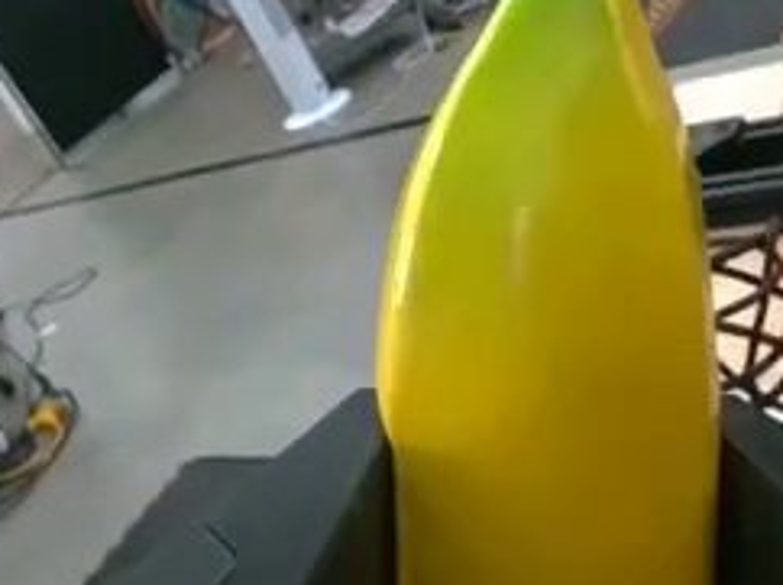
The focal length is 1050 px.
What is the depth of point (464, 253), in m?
0.09
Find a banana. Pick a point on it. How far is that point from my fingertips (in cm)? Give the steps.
Where the fingertips would meet: at (549, 438), depth ≈ 11.0 cm
Banana: at (548, 408), depth ≈ 8.4 cm
Ahead = object depth - fingertip depth = 8.4 - 11.0 = -2.6 cm
Right of the fingertips ≈ -0.2 cm
Down from the fingertips ≈ -0.7 cm
Distance = sqrt(ahead^2 + right^2 + down^2) = sqrt((-2.6)^2 + (-0.2)^2 + (-0.7)^2) = 2.7 cm
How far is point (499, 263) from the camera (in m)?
0.08
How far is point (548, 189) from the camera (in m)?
0.08
